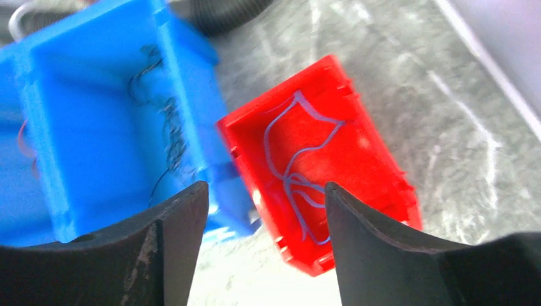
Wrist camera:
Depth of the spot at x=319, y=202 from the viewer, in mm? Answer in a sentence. The camera sees the spot at x=319, y=202 at a depth of 309mm.
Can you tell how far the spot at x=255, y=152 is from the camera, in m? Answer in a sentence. The camera sees the spot at x=255, y=152 at a depth of 0.288m.
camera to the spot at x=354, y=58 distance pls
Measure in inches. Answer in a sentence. The spot at x=354, y=58 lies at roughly 11.9in from the camera.
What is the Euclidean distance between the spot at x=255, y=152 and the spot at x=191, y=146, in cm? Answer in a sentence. The Euclidean distance from the spot at x=255, y=152 to the spot at x=191, y=146 measures 8.1cm.
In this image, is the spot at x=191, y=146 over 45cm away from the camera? no
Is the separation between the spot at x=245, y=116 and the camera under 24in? yes
